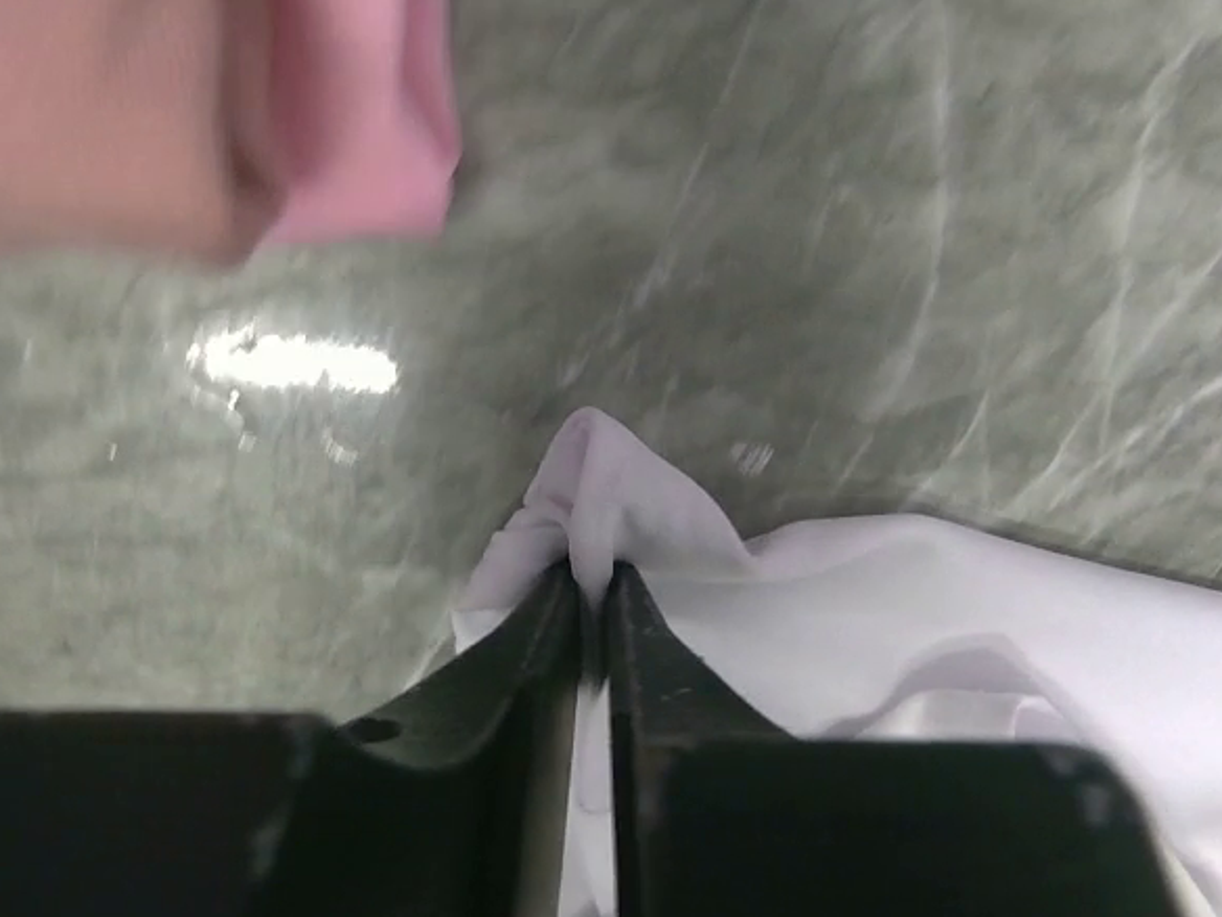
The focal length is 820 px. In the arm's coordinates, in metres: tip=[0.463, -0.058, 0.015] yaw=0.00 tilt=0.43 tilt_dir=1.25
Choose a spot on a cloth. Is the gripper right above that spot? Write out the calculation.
Cloth: pixel (873, 624)
Spot straight below the gripper: (594, 580)
Error right in the picture ≈ 0.057 m
Error up in the picture ≈ -0.017 m
Picture right, in the arm's axes = (cos(yaw), sin(yaw)) = (cos(0.00), sin(0.00)) = (1.000, 0.000)
Picture up, in the arm's axes = (-sin(yaw), cos(yaw)) = (0.000, 1.000)
Move = error right × picture right + error up × picture up = 0.057 × (1.000, 0.000) + (-0.017) × (0.000, 1.000) = (0.057, -0.017) m
Target = tip + move = (0.463, -0.058) + (0.057, -0.017) = (0.520, -0.075) m
Length of the move = √(0.057² + (-0.017)²) = 0.059 m
Lined up (within 0.02 m)? 0.059 ≥ 0.02, so no
